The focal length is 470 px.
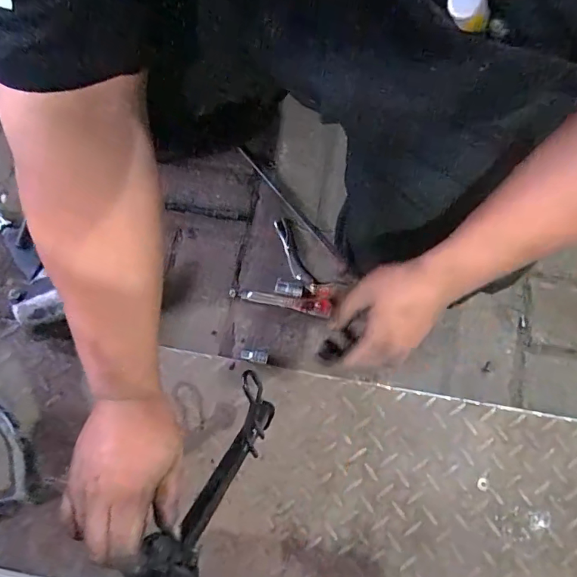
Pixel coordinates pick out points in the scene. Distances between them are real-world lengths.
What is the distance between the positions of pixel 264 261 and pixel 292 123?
22.3cm

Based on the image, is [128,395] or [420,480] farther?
[420,480]

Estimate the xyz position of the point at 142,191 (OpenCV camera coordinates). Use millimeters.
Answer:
(-107, -72, 348)

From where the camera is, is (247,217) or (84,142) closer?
(84,142)

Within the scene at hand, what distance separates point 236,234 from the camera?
2.401 ft

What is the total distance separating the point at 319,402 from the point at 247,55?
1.716ft

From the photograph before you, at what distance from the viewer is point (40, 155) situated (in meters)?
0.313

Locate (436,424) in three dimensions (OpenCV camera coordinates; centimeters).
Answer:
(21.2, 19.5, 67.9)

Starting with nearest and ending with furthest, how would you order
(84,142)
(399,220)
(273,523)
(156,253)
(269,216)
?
(84,142) < (156,253) < (399,220) < (273,523) < (269,216)

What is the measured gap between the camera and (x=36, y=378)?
0.672m

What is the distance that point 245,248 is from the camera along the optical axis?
2.391ft

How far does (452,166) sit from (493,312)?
0.307 metres

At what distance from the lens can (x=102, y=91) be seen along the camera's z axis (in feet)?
1.023

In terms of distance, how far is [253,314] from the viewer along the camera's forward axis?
69.9 cm

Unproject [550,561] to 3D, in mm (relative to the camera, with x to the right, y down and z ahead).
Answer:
(356, 372, 644)

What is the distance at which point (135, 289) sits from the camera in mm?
365

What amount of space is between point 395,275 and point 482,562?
1.530 ft

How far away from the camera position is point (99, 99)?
313mm

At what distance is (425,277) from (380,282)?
40 millimetres

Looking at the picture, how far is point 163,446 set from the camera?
0.369 m

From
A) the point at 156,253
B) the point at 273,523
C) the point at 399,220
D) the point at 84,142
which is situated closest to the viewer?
the point at 84,142

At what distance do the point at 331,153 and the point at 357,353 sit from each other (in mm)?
396

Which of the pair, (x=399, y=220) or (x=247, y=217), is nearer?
(x=399, y=220)
